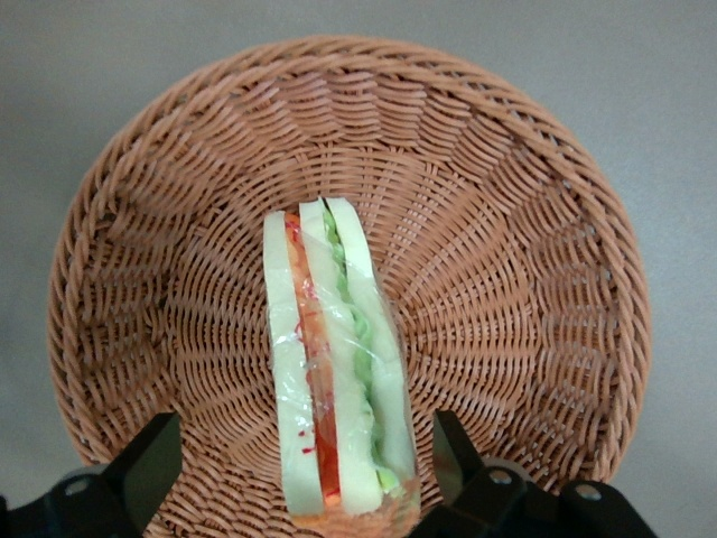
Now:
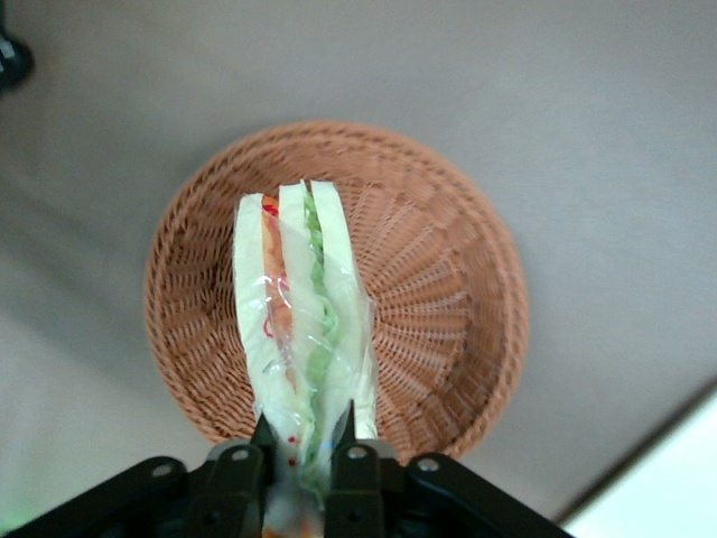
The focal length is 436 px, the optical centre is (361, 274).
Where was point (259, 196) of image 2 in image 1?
moved
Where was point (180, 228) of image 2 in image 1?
[107, 210]
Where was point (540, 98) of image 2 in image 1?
[645, 22]
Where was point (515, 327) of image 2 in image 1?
[635, 355]
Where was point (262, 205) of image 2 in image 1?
moved
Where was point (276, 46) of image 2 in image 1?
out of view
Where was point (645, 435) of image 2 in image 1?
out of view
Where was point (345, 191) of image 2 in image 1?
[364, 157]
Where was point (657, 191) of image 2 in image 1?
out of view
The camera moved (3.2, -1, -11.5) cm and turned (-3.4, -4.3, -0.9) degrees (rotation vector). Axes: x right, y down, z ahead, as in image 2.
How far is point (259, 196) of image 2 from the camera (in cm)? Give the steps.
Match in image 1: it moved, so can't triangulate
Depth ≈ 16.1 cm
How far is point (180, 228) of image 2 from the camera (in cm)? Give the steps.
Match in image 1: (107, 210)
Lens distortion: small
Without the rotation = (107, 210) rotated by (3.4, 4.3, 0.9) degrees = (148, 183)
Disparity in y = 183 - 228 = -45 px
Pixels from centre = 183 - 274 = -91 px
Depth = (focal length × move down - pixels from centre × move ahead) / disparity = (436 × (-1) - (-91) × (-11.5)) / (-45) = (-436 - 1046.5) / (-45) = -1482.5 / (-45) = 32.9 cm
